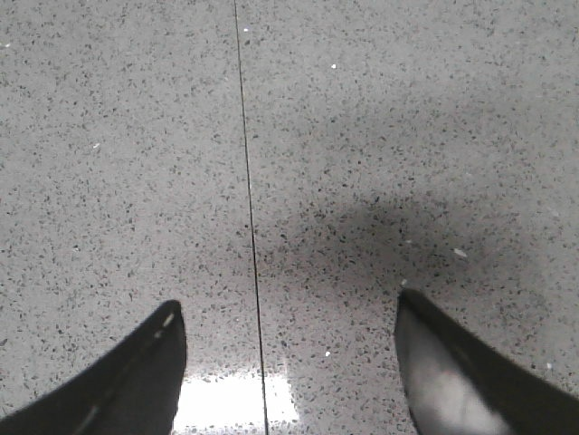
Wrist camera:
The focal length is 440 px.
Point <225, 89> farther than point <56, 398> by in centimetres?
Estimated 22.0 centimeters.
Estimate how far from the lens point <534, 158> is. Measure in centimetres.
That's 27.8 centimeters.
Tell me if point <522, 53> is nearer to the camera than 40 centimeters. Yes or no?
Yes
